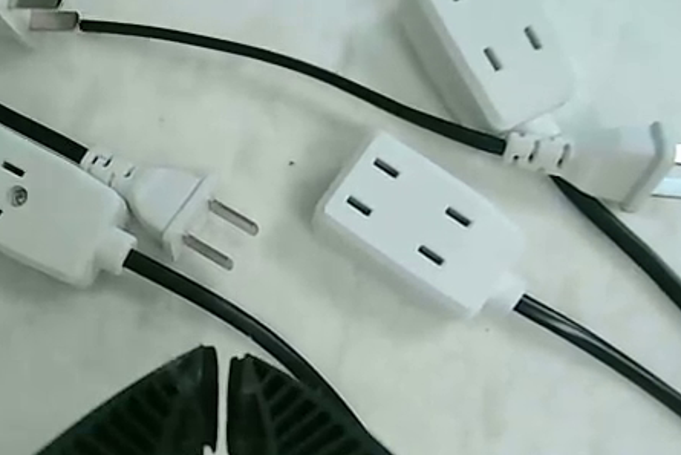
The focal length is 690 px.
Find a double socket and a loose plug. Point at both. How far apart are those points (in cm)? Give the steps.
Double socket: at (420, 224), depth ≈ 17.7 cm
Loose plug: at (167, 210), depth ≈ 19.2 cm
Offset across the image ≈ 6.7 cm
Depth offset = 19.2 - 17.7 = 1.5 cm
Distance = sqrt(offset across the image^2 + depth offset^2) = sqrt(6.7^2 + 1.5^2) = 6.9 cm
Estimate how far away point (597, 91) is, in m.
0.20
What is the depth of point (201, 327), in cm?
19.3
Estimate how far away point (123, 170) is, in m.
0.20
